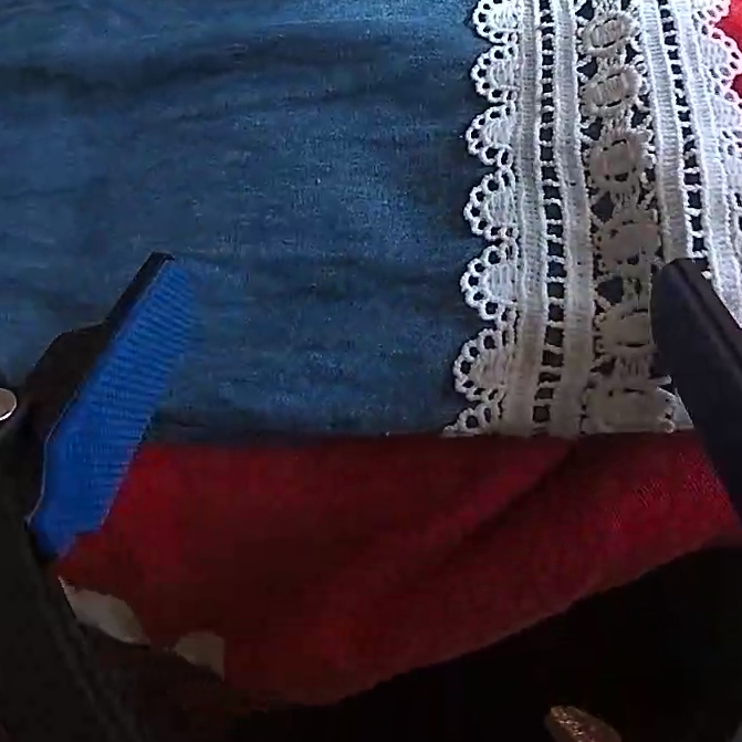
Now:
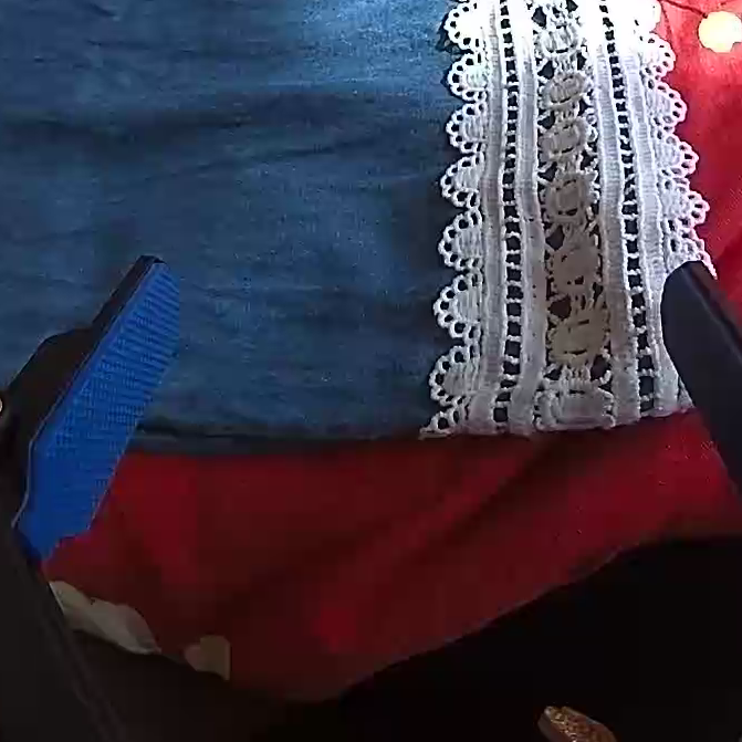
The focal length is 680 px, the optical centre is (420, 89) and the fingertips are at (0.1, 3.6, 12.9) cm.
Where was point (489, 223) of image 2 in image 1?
[524, 185]
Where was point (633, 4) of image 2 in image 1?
out of view
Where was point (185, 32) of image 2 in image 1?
out of view
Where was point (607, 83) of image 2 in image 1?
[656, 27]
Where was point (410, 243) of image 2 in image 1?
[431, 205]
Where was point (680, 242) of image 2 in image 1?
out of view
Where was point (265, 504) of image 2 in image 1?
[268, 501]
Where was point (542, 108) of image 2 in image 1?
[582, 53]
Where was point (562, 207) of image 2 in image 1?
[610, 171]
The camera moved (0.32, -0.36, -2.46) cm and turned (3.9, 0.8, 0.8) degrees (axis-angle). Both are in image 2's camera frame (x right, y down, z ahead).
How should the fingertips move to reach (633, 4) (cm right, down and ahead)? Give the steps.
Match in image 1: out of view, so can't triangulate
Depth by eye ≈ 20.6 cm
Right of the camera ≈ 6.7 cm
Down from the camera ≈ -2.7 cm
From the fingertips = (right, down, depth) − fingertips = (6.7, -2.7, 20.6) − (0.1, 3.6, 12.9) = (6.6, -6.3, 7.7) cm
If I closed now, would that point be between the fingertips? no
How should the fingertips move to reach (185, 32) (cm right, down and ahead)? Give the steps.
Match in image 1: out of view, so can't triangulate
Depth by eye ≈ 24.9 cm
Right of the camera ≈ -9.0 cm
Down from the camera ≈ -2.2 cm
From the fingertips = (right, down, depth) − fingertips = (-9.0, -2.2, 24.9) − (0.1, 3.6, 12.9) = (-9.1, -5.8, 12.0) cm
If I closed now, would that point be between the fingertips? no
